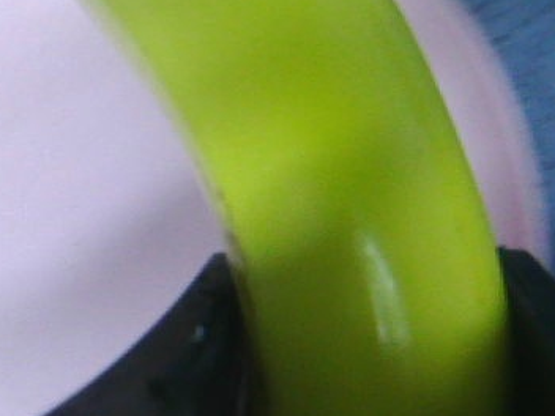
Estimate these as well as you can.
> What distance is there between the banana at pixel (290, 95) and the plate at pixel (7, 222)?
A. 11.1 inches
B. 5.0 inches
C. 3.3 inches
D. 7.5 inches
B
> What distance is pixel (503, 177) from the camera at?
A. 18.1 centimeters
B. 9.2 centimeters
A
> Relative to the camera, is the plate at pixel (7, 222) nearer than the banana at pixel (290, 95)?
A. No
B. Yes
A
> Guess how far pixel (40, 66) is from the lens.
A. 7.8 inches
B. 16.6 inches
A
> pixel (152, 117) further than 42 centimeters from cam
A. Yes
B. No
B
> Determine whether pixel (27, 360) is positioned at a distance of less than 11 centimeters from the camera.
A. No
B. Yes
A
